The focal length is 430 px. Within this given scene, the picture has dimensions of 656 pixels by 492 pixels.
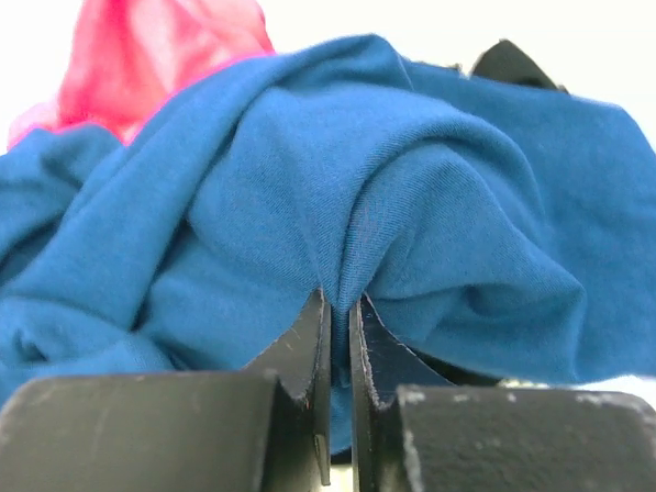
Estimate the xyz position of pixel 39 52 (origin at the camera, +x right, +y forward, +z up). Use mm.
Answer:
(-146, 223, 98)

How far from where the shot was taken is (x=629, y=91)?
0.195 meters

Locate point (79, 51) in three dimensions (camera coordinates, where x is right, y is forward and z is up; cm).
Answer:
(-10.0, 17.6, 7.8)

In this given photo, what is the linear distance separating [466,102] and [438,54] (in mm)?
69

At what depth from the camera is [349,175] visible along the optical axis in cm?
12.2

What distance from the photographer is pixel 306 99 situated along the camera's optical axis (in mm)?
154

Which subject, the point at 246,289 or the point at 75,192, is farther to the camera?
the point at 75,192

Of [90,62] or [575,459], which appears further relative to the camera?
[90,62]

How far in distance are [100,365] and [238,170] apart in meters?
0.092

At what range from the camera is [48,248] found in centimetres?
17.4

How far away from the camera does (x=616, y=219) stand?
0.585ft

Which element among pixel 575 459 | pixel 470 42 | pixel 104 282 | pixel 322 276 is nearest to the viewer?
pixel 575 459

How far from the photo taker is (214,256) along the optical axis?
158mm

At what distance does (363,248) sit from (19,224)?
0.148 metres

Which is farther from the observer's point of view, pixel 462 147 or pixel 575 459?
pixel 462 147

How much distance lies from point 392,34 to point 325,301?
7.65 inches

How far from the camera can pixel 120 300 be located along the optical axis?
0.553 ft

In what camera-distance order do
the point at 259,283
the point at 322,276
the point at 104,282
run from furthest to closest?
the point at 104,282 → the point at 259,283 → the point at 322,276

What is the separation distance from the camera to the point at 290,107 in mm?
148

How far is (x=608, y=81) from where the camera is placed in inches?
7.87

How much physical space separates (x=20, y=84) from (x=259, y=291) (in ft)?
0.609

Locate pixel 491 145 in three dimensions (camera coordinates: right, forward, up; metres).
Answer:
(0.058, 0.151, 0.036)

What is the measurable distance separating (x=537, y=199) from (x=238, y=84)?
0.126 meters
